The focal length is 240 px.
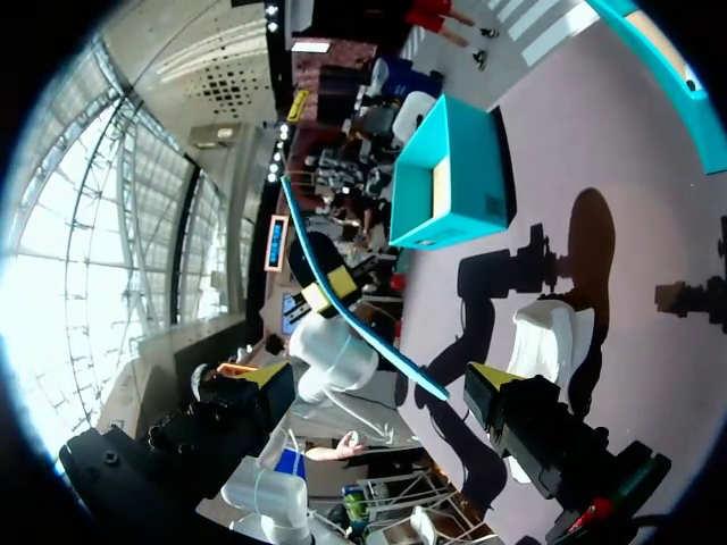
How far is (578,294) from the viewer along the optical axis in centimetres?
25.5

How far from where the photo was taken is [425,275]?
0.803 metres

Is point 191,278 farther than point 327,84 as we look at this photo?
Yes

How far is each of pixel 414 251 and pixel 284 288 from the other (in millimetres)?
6728

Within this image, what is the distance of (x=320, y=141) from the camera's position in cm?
544.1

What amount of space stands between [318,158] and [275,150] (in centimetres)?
239.1

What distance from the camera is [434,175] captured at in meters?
0.755

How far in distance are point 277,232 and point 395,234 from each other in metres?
6.914

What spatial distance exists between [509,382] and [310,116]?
6.588m

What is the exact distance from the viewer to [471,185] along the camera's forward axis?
399mm

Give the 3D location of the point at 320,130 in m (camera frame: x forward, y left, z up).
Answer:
(5.284, 1.542, 3.927)

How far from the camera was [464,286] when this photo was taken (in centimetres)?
56.9

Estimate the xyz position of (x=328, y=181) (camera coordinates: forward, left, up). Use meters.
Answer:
(4.860, 1.111, 2.152)

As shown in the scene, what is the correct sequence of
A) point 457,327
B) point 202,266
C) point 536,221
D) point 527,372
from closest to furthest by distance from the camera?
point 527,372
point 536,221
point 457,327
point 202,266

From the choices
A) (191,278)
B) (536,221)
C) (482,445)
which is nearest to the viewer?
(536,221)

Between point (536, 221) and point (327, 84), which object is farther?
point (327, 84)

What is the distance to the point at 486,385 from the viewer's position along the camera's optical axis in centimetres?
8.6

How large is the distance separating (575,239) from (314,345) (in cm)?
47.3

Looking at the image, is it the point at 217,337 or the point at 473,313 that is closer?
the point at 473,313

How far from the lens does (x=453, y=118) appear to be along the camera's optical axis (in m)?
0.399

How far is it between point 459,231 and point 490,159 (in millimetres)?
173

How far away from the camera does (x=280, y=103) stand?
460.4 cm

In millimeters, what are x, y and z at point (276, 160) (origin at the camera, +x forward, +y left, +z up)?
(5721, 2906, 3351)
